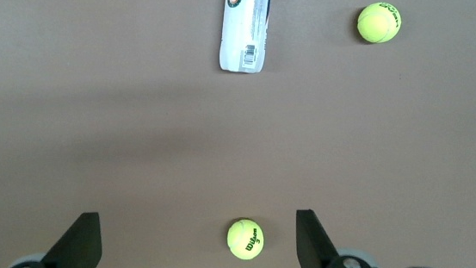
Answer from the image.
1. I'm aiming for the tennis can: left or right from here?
right
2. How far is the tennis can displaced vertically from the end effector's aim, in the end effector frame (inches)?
6.2 inches up
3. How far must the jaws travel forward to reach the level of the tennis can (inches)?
14.8 inches
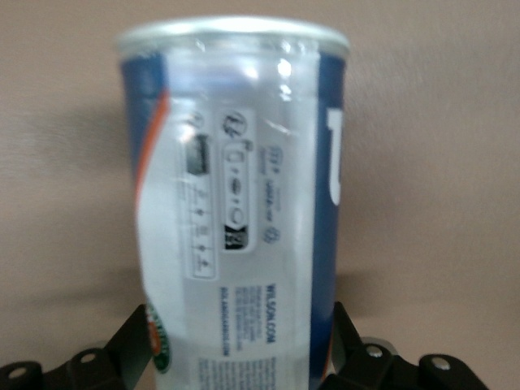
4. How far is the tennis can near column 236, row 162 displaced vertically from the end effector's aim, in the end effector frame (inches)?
3.0 inches up
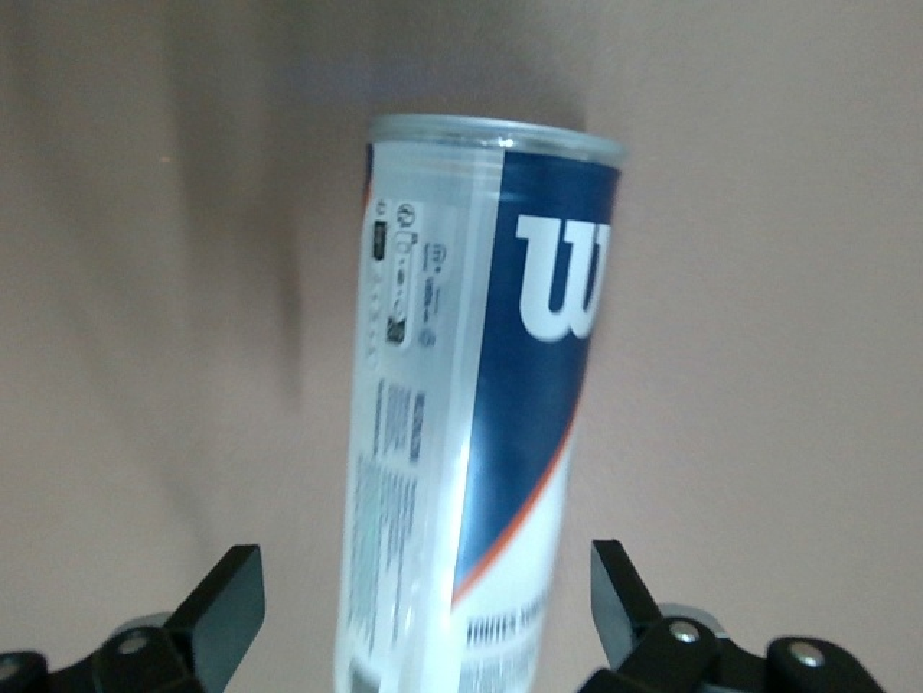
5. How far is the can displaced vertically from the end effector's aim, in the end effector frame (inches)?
1.5 inches up
